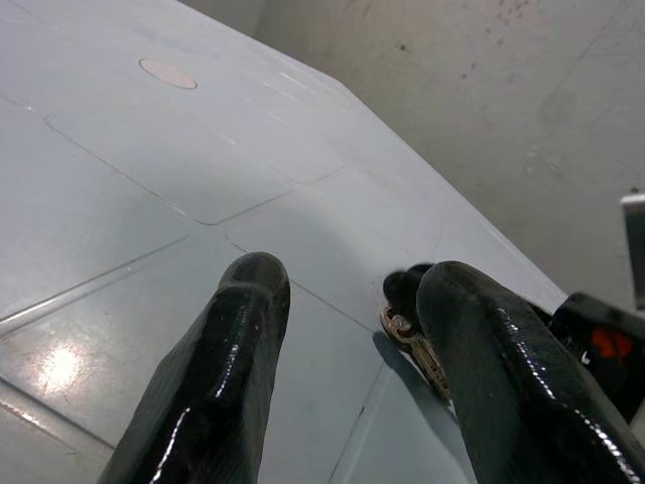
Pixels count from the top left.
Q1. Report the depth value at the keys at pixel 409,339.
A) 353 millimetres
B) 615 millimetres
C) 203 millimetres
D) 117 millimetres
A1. C) 203 millimetres

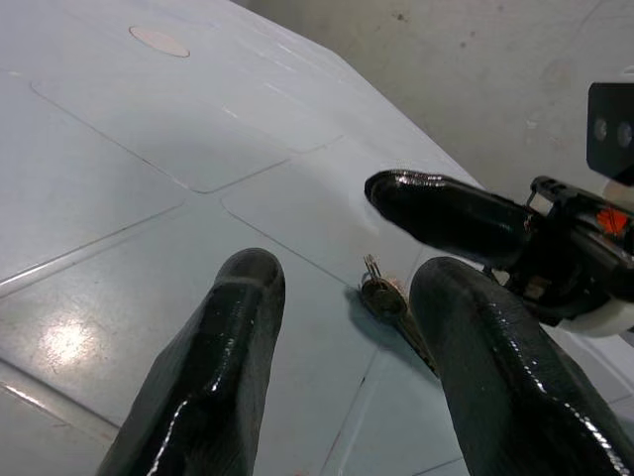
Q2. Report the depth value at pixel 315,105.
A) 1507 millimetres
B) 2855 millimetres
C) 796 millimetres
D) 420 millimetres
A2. D) 420 millimetres

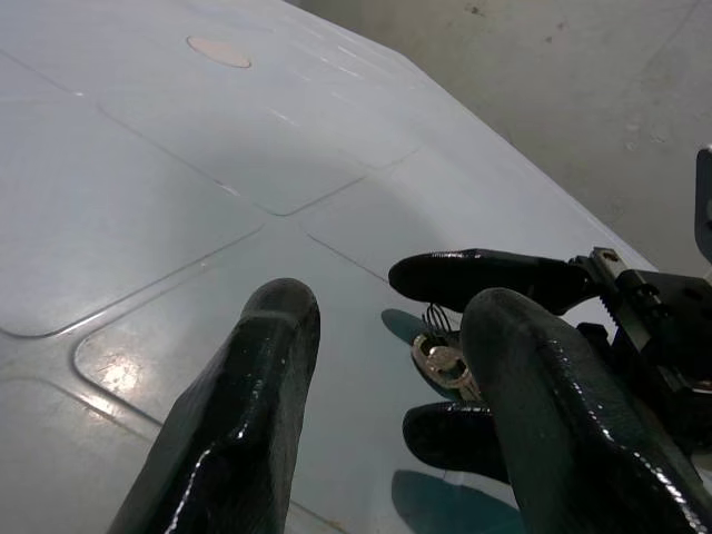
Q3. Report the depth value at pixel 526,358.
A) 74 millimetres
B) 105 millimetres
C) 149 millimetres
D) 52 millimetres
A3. A) 74 millimetres

